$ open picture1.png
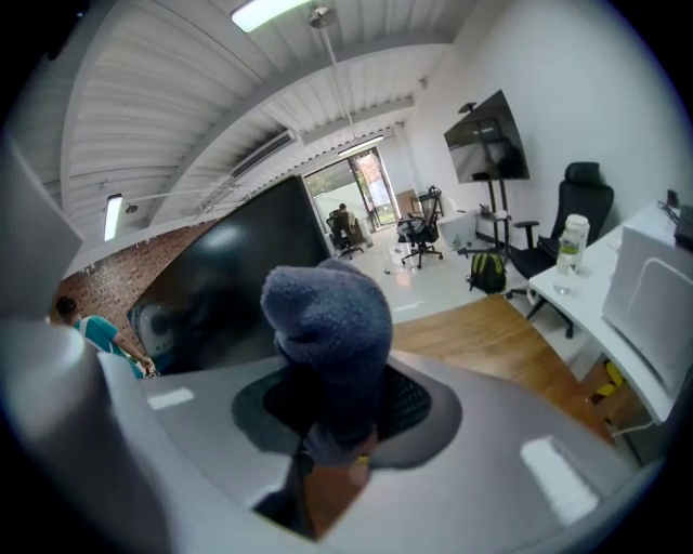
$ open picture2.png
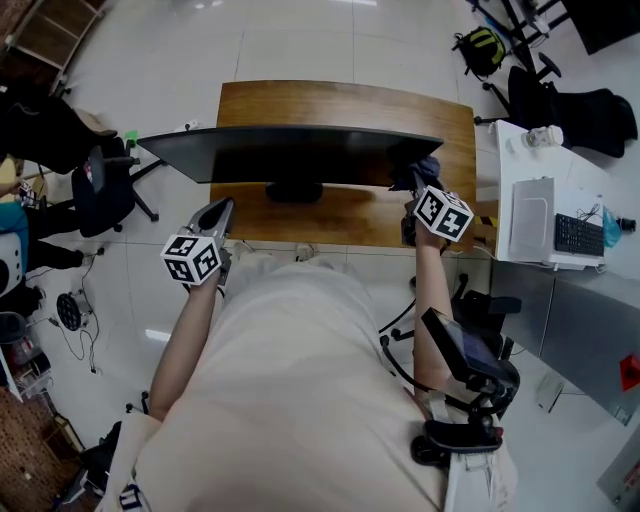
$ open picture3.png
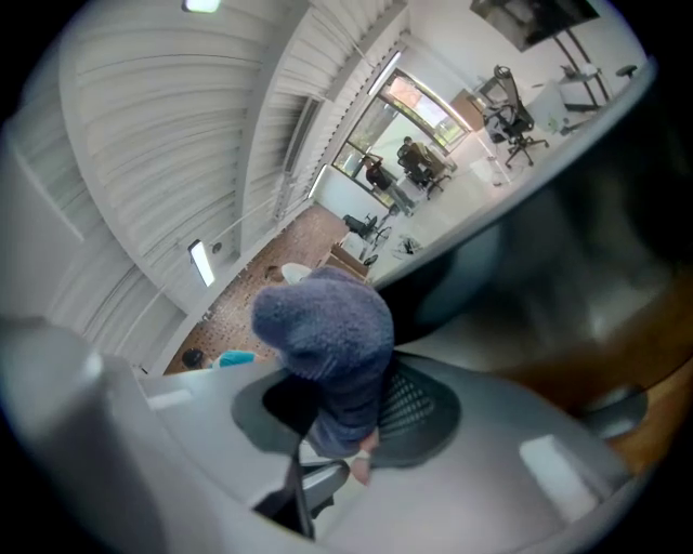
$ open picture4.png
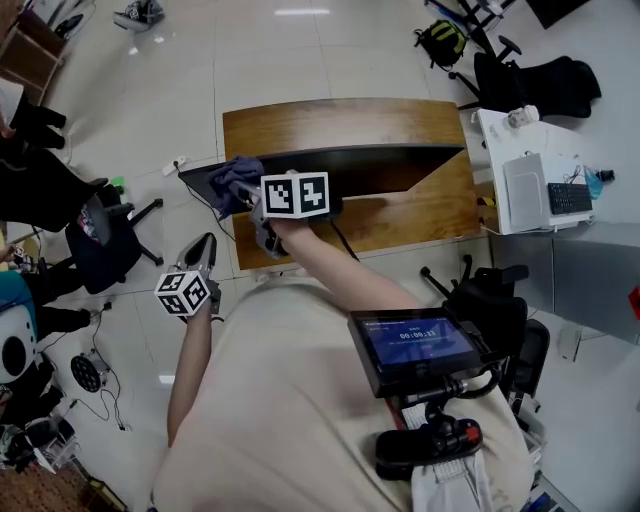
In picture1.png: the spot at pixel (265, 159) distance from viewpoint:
2.35 metres
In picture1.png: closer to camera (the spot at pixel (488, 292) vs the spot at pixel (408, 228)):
the spot at pixel (488, 292)
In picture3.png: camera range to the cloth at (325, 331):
0.07 metres
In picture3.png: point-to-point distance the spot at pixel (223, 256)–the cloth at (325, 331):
3.97 metres
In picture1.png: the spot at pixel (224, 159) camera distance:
2.13 metres
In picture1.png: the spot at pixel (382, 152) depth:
4.01 metres
